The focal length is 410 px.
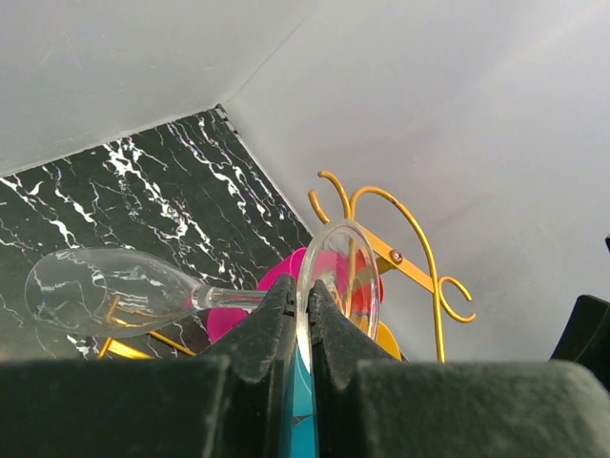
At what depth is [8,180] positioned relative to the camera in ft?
1.429

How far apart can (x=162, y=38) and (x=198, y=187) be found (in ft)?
0.781

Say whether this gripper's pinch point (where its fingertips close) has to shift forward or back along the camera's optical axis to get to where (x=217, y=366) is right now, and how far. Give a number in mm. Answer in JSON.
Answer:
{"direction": "back", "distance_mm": 113}

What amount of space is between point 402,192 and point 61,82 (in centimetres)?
53.0

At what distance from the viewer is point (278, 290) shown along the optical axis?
0.399 ft

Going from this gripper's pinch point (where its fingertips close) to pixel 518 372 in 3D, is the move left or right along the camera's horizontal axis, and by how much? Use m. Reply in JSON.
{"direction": "right", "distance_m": 0.018}

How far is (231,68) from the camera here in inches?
25.88

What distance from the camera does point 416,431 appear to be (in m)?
0.030

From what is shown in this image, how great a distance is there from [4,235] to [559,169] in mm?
711

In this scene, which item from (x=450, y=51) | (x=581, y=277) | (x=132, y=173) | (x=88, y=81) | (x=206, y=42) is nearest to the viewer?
(x=88, y=81)

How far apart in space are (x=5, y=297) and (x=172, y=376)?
448 millimetres

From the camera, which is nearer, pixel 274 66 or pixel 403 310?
pixel 274 66

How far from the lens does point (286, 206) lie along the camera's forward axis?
775mm

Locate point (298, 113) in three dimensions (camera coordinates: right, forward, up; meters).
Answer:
(-0.011, 0.750, 0.210)

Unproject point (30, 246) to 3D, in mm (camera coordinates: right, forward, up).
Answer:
(-283, 422, -18)

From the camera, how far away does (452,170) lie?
67.2 cm

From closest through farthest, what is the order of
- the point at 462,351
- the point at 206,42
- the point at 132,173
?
the point at 206,42, the point at 132,173, the point at 462,351

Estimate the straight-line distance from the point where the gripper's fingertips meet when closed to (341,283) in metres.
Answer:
0.025

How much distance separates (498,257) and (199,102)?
1.882ft

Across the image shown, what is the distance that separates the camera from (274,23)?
2.017 feet

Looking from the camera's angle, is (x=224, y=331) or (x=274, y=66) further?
(x=274, y=66)

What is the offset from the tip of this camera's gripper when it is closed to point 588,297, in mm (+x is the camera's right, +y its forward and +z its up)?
(202, 137, -29)

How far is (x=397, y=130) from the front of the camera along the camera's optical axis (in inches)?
26.90

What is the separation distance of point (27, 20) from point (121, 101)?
205 millimetres

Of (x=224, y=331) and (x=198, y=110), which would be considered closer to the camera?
(x=224, y=331)

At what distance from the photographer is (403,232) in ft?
2.477

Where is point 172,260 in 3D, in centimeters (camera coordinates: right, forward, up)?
(-17.3, 54.0, -4.2)
